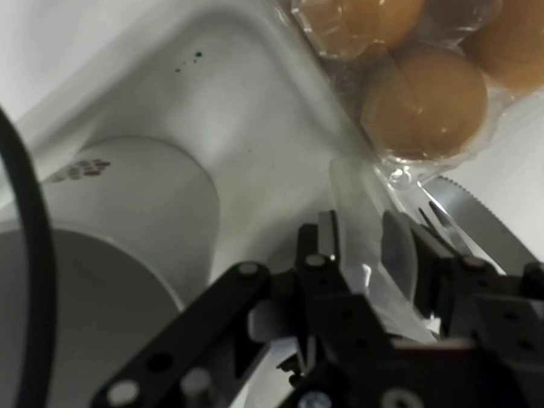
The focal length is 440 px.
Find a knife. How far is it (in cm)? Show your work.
Pixel: (487, 234)
Edge pixels: (468, 235), (491, 212)
Size in pixels = √((491 − 468)² + (235 − 212)²) = 33 px
Actual size ≈ 1.6 cm
Depth = focal length × actual size / size in pixels = 440 × 1.6 / 33 = 21.3 cm
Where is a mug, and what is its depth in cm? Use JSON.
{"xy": [160, 185], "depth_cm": 16.4}
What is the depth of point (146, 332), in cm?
18.8
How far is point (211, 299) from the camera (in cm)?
10.8
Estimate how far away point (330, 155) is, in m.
0.212
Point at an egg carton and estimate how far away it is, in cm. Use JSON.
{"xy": [463, 17], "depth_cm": 14.6}
